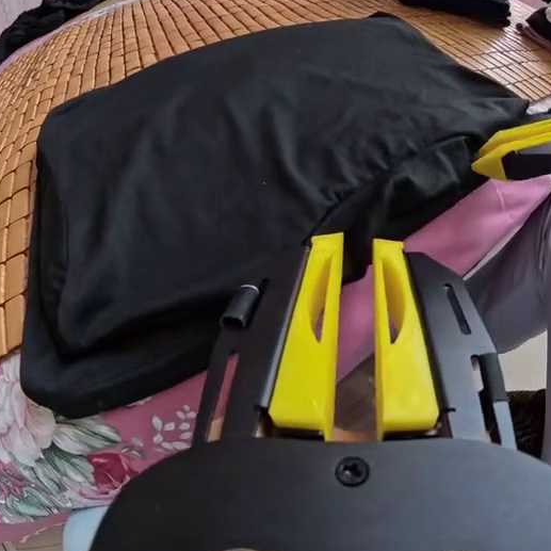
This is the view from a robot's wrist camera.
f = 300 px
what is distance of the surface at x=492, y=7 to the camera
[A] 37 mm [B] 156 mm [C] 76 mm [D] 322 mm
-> [D] 322 mm
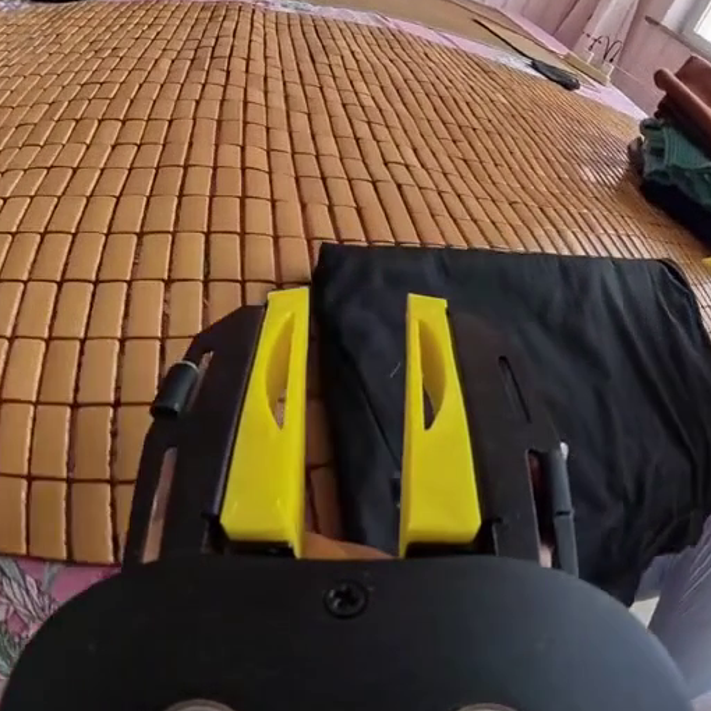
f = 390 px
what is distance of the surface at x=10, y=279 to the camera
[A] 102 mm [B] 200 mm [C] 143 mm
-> [B] 200 mm
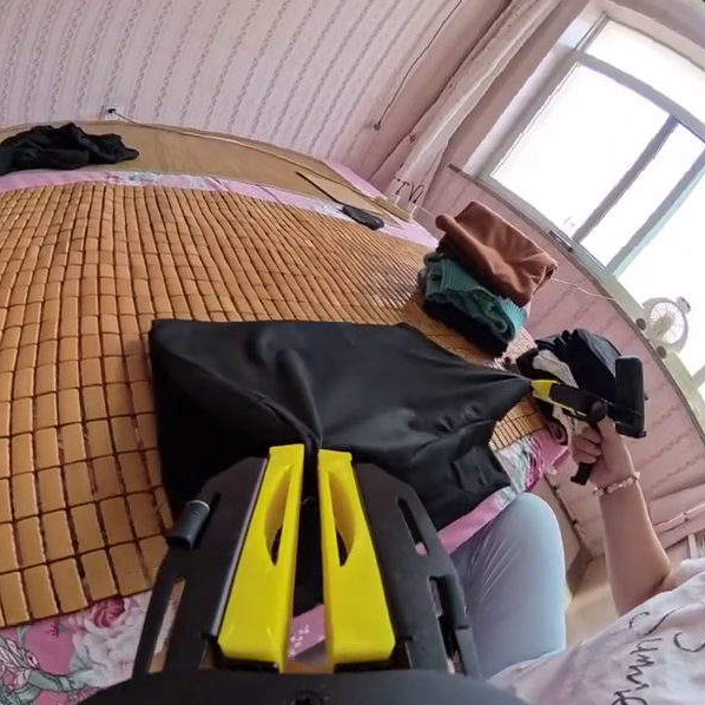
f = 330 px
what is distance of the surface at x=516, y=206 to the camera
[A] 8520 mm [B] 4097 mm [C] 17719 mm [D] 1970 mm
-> [D] 1970 mm
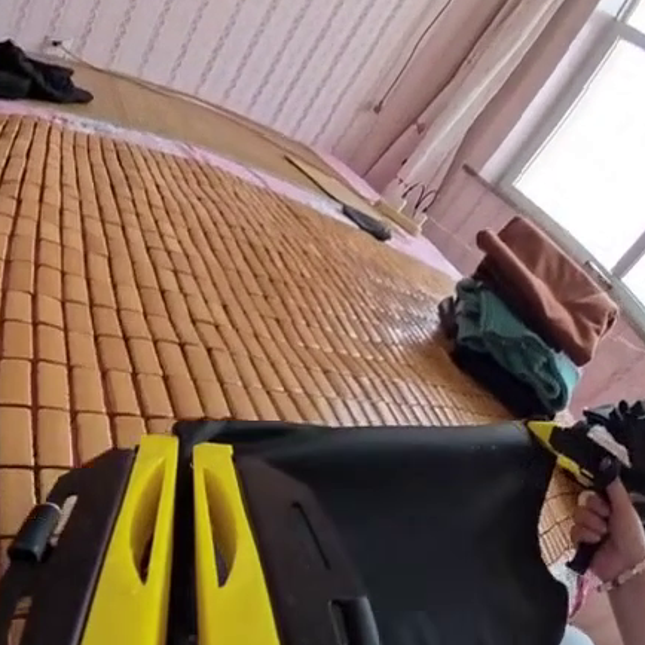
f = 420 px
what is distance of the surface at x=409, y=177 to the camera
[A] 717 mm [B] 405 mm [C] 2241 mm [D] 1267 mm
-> [C] 2241 mm
